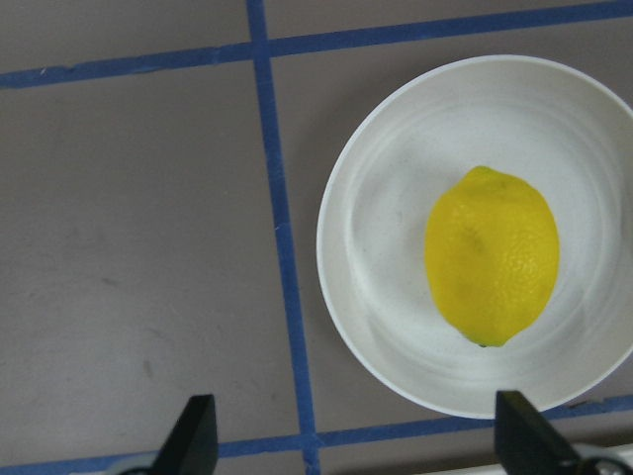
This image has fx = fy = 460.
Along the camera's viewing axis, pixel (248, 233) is 277 mm out.
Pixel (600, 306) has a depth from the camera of 276 mm.
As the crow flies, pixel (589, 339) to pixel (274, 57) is 250 mm.
